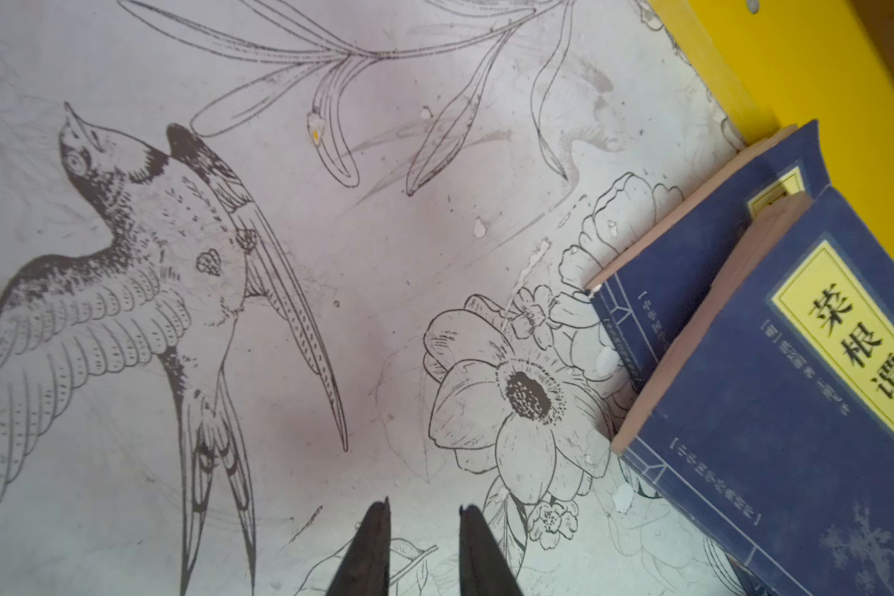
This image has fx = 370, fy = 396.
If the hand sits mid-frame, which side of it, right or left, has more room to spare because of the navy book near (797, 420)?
Left
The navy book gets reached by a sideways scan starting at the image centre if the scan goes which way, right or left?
Right
